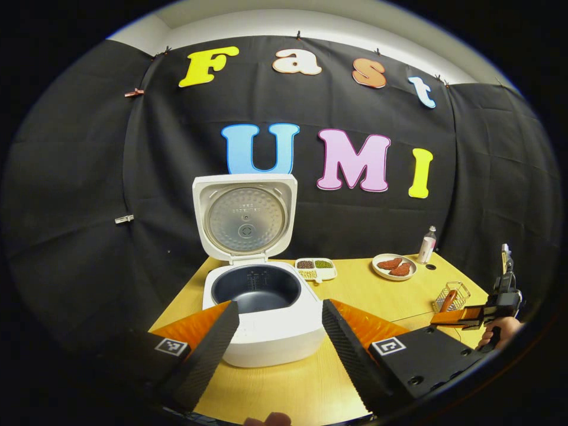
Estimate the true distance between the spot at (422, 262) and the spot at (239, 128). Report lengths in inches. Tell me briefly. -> Looks like 42.3 in.
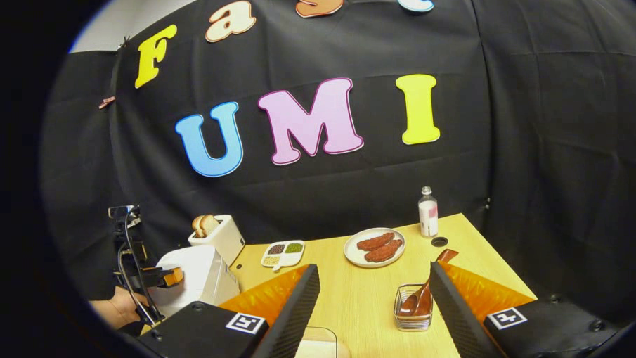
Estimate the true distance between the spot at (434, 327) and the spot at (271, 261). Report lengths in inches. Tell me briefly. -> Looks like 22.2 in.
